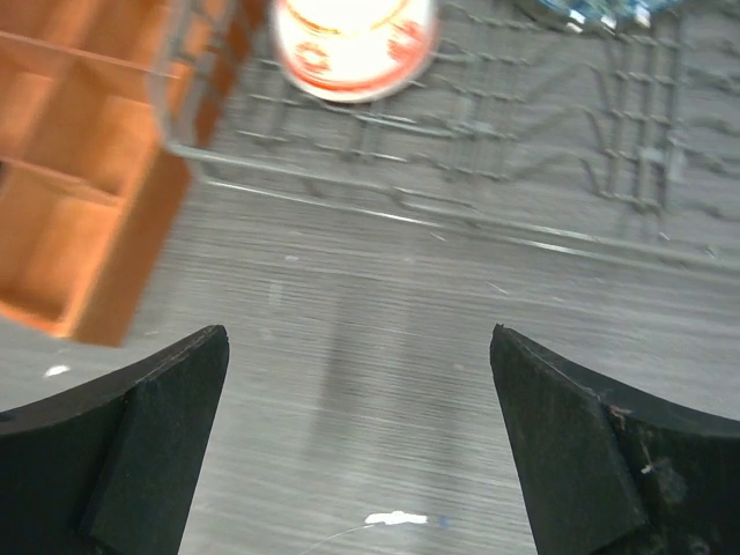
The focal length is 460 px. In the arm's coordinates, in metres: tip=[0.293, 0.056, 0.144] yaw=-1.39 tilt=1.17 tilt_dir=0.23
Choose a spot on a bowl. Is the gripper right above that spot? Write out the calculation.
Bowl: pixel (345, 51)
Where the gripper would land: (382, 375)
Error right in the picture: about -0.017 m
Error up in the picture: about 0.187 m
Picture right, in the arm's axes = (cos(yaw), sin(yaw)) = (cos(-1.39), sin(-1.39)) = (0.180, -0.984)
Picture up, in the arm's axes = (-sin(yaw), cos(yaw)) = (0.984, 0.180)
Move = error right * picture right + error up * picture up = -0.017 * (0.180, -0.984) + 0.187 * (0.984, 0.180) = (0.181, 0.050) m
New position = tip + move = (0.293, 0.056) + (0.181, 0.050) = (0.474, 0.106) m
Length of the move = sqrt(0.181^2 + 0.050^2) = 0.188 m
Lined up (within 0.02 m)? 0.188 >= 0.02, so no
